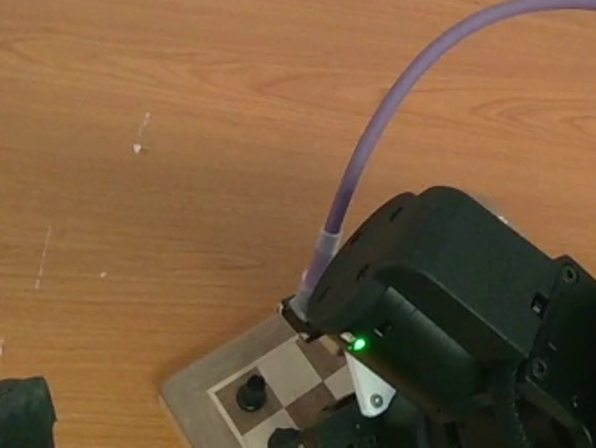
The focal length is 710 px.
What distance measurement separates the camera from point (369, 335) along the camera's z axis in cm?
22.5

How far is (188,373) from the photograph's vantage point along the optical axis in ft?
1.44

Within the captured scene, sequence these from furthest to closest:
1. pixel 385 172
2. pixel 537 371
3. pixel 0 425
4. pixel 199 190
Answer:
pixel 385 172 > pixel 199 190 > pixel 537 371 > pixel 0 425

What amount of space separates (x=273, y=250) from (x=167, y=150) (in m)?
0.12

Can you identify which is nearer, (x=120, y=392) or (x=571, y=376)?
(x=571, y=376)

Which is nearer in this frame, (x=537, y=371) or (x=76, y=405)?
(x=537, y=371)

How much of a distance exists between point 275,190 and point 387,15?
0.807 ft

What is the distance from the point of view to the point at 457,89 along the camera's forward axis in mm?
644

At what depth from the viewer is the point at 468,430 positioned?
0.25 m

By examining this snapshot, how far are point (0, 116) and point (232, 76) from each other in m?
0.18

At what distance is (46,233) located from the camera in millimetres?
497

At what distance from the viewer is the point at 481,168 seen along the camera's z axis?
598 millimetres

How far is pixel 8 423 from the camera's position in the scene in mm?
90

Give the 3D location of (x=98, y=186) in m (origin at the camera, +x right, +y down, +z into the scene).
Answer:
(-0.142, -0.028, 0.524)

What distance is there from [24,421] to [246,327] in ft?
1.30

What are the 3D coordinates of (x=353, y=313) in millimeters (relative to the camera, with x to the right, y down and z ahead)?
(18, 28, 223)

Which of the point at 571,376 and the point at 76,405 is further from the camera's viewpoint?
the point at 76,405

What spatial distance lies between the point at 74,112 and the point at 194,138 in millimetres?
91

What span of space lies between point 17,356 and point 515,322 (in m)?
0.34

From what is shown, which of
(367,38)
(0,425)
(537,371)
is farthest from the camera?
(367,38)

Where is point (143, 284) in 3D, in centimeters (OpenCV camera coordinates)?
(-10.2, 3.9, 49.0)

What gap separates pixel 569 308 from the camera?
0.22m

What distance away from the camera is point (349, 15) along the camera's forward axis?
0.67 metres
